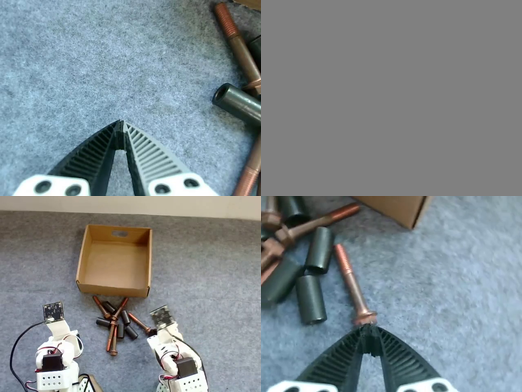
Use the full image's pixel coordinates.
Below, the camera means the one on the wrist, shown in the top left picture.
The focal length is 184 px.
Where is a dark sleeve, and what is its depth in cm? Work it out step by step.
Position in the image: (238, 104)
Edges: (234, 115), (246, 94)
Size in the image = √((246 − 234)² + (115 − 94)²) = 24 px
Real size ≈ 1.6 cm
Distance from the camera = focal length × real size ÷ size in the image = 184 × 1.6 ÷ 24 = 12.3 cm
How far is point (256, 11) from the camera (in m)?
0.134
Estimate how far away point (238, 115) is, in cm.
12.0
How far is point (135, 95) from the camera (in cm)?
12.6
